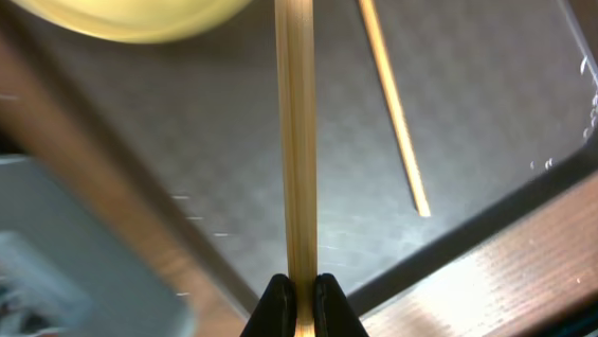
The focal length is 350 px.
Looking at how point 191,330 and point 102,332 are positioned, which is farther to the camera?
point 191,330

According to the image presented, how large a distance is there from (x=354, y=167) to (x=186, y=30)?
0.133 meters

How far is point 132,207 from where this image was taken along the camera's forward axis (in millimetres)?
232

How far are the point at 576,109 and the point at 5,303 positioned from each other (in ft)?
1.118

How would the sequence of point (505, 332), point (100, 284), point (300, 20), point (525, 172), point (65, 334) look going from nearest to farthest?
point (300, 20), point (65, 334), point (100, 284), point (525, 172), point (505, 332)

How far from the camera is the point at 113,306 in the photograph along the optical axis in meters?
0.202

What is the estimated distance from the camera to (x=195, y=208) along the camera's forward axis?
0.233 metres

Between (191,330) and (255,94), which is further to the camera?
(191,330)

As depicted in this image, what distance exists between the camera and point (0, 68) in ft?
0.678

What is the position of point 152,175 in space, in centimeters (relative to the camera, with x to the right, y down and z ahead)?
(-9.6, 0.5, 22.6)

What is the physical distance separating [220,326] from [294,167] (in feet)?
0.713

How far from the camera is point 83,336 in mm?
177

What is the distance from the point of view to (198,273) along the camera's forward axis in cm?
24.5

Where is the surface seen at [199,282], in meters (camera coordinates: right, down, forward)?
(-0.072, 0.082, 0.247)

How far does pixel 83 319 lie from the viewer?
0.183 m

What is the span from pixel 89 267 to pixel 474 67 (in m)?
0.266

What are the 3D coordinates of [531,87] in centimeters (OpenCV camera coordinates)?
(14.8, -5.2, 21.8)

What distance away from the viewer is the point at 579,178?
229mm

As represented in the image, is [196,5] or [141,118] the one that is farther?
[141,118]

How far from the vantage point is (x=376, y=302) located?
0.252m

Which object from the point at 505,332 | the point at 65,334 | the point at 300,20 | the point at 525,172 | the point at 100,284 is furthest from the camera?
the point at 505,332

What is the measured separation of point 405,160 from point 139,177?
0.580 feet

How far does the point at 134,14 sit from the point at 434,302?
0.277 meters
